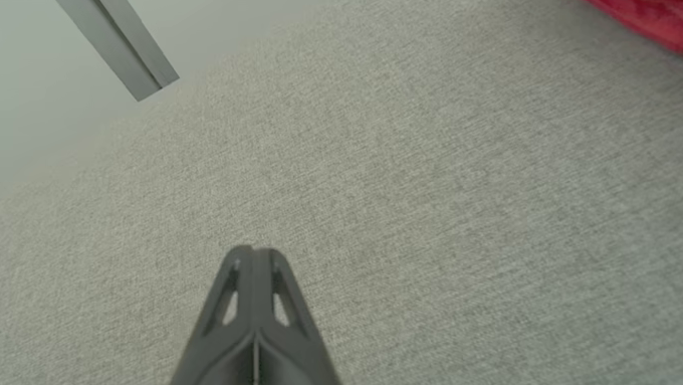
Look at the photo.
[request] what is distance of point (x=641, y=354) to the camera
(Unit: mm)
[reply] about 146 mm
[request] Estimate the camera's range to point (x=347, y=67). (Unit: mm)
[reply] about 291 mm
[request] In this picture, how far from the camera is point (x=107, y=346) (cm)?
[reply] about 20.5 cm
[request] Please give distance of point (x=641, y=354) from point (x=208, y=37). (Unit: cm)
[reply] about 65.5 cm
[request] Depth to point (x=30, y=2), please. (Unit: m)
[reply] about 0.593 m
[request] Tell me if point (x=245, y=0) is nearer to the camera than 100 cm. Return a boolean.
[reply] true
